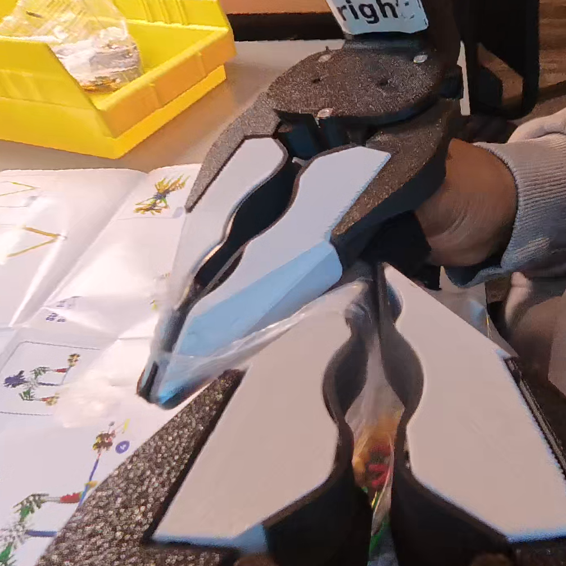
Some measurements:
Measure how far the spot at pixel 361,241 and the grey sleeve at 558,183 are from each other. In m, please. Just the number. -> 0.13
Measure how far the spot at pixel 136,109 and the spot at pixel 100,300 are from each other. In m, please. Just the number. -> 0.21
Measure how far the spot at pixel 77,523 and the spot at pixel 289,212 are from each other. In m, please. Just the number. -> 0.10
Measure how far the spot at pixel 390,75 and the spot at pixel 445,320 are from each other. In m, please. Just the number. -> 0.11
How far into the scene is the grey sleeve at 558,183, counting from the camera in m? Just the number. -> 0.21
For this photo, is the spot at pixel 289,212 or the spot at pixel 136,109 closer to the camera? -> spot at pixel 289,212
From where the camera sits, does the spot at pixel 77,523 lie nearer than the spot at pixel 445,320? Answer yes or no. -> Yes.
